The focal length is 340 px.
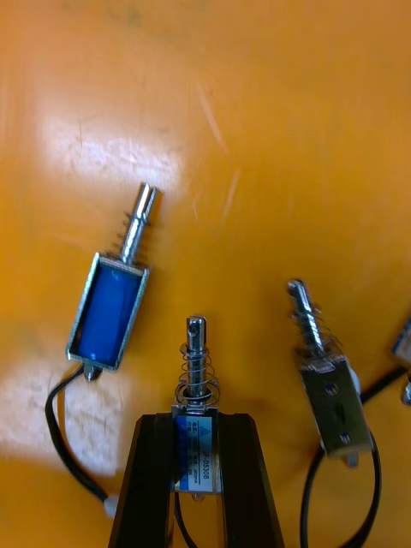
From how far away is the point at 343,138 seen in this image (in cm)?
9.5

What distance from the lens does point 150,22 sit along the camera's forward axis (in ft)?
0.300

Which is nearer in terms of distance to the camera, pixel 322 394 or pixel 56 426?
pixel 322 394

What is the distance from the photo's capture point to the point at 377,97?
93 millimetres

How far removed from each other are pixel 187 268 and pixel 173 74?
55mm

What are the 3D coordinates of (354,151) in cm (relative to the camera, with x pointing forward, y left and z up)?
(9.5, -4.5, 3.3)

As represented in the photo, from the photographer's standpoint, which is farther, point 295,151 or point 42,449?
point 42,449

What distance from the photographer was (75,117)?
9.7cm

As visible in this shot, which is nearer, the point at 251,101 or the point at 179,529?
the point at 251,101

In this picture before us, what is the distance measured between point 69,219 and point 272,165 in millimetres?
63

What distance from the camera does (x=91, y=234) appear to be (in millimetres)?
103

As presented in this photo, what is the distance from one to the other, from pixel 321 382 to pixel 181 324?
0.044m

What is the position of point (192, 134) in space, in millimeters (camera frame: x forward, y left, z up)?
(96, 1, 38)

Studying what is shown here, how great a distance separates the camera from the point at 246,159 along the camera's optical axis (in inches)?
3.82

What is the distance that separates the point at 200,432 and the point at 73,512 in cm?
6.8

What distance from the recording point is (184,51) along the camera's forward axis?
9.3 cm

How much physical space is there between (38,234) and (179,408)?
0.222 ft

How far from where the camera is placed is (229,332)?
0.106 m

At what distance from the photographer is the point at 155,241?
0.102 m

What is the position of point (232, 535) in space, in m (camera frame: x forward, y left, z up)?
(0.065, -0.007, -0.053)

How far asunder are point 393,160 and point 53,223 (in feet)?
0.334
